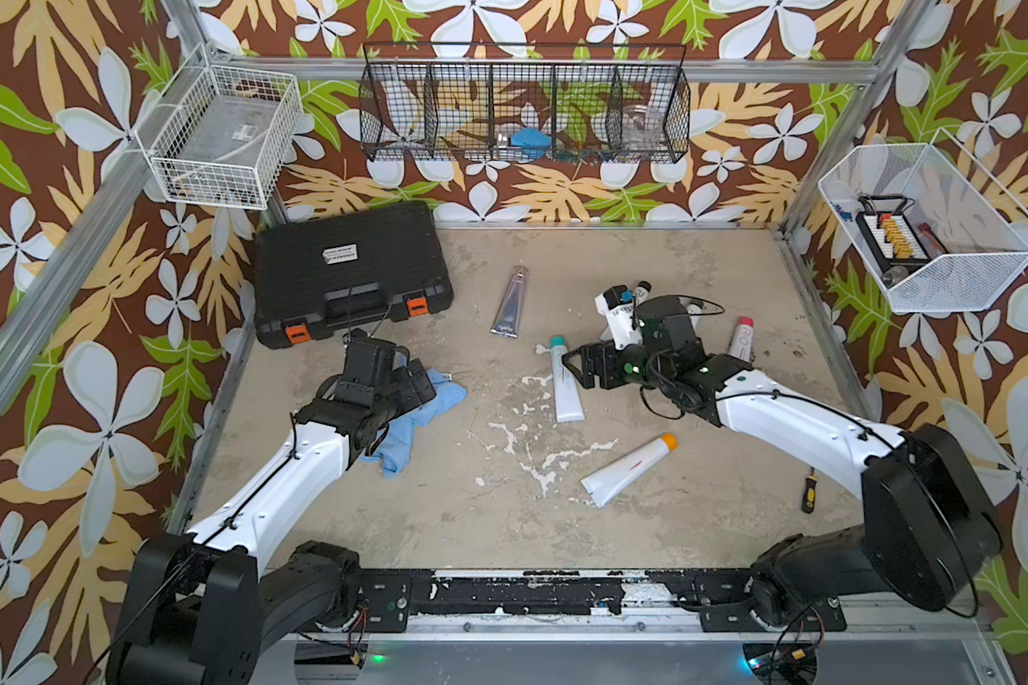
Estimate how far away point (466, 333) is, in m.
1.051
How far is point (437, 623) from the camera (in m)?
0.748
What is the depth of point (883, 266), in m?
0.808
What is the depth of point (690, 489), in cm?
86.4
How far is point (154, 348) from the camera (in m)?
0.821
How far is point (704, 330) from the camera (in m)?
1.052
